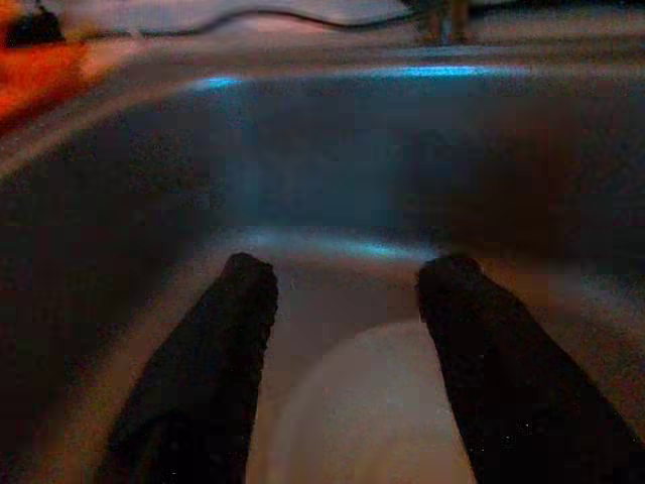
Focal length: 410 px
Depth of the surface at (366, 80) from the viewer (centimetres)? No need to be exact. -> 28
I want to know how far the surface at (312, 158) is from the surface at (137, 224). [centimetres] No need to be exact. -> 15
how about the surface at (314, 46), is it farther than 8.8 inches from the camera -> Yes
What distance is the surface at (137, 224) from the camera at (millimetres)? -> 325
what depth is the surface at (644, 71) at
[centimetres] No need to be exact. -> 23
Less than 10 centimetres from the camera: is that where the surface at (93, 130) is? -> No
